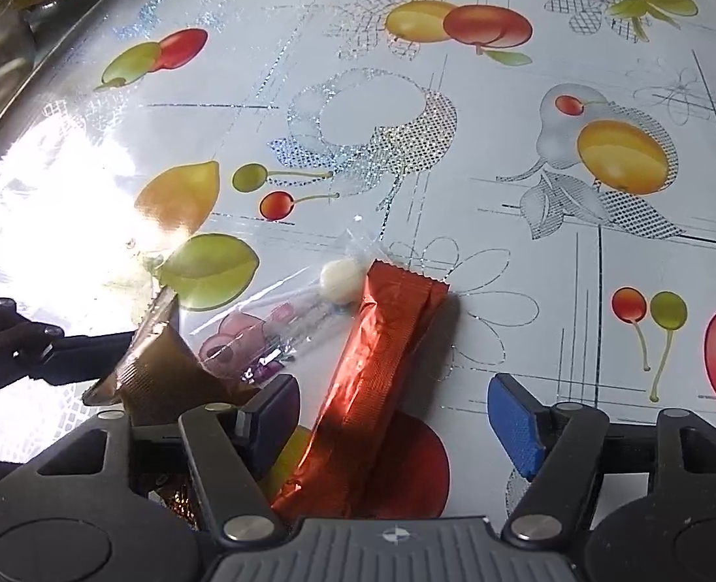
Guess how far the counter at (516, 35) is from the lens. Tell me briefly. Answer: The camera is 28.1 cm from the counter at (516, 35).
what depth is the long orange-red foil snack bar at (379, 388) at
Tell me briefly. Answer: About 17.5 cm from the camera.
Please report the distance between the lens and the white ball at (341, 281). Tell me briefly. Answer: Looks like 20.6 cm.
